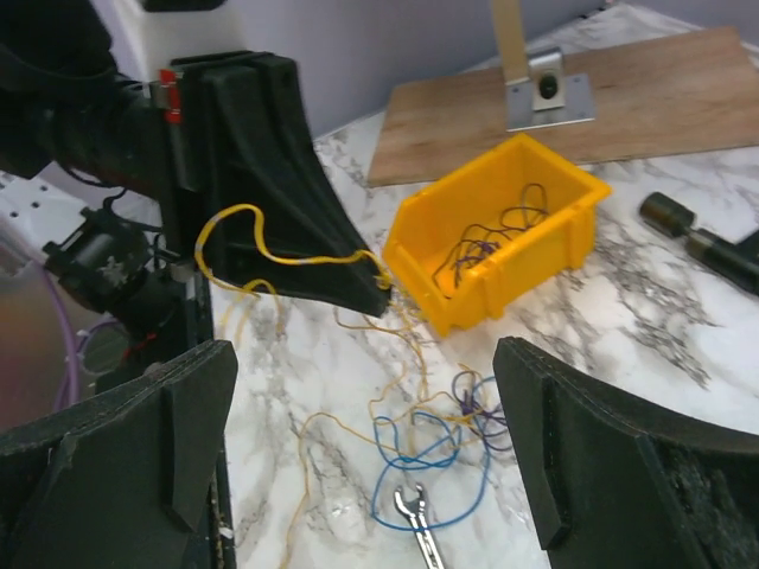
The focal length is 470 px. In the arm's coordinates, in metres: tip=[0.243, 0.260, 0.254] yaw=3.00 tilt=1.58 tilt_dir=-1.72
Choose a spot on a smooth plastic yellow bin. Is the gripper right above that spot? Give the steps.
Smooth plastic yellow bin: pixel (486, 186)
Where the gripper would land: (462, 530)
Offset right in the picture ≈ 0.068 m
Offset up in the picture ≈ 0.295 m
Picture right, in the arm's axes = (cos(yaw), sin(yaw)) = (cos(3.00), sin(3.00)) = (-0.990, 0.141)
Picture up, in the arm's axes = (-sin(yaw), cos(yaw)) = (-0.141, -0.990)
Move = offset right × picture right + offset up × picture up = 0.068 × (-0.990, 0.141) + 0.295 × (-0.141, -0.990) = (-0.109, -0.282) m
Target = tip + move = (0.243, 0.260) + (-0.109, -0.282) = (0.134, -0.022) m
Length of the move = √((-0.109)² + (-0.282)²) = 0.302 m
Lined up (within 0.02 m)? 0.302 ≥ 0.02, so no
